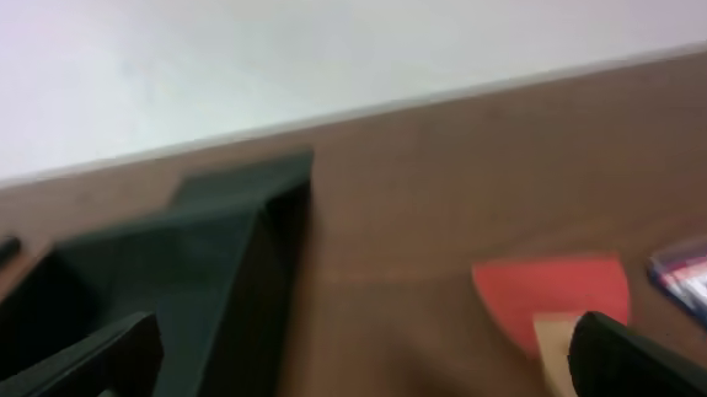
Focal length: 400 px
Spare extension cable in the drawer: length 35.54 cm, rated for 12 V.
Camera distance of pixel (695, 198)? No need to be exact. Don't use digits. Thirty-two centimetres
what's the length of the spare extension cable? The spare extension cable is 35.54 cm long.
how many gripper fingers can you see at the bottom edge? Two
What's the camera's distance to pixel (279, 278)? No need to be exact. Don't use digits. Thirty-three centimetres
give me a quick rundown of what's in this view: A blurry view of a brown surface with a pale wall or background behind it. There's a dark open bin or tray on the left and a red item with a beige part on the right, plus a blue, white and reddish item cut off at the right edge. Black gripper fingers show in the bottom corners.
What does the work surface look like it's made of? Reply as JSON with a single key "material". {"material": "wood"}
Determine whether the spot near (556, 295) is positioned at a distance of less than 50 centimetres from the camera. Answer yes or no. Yes
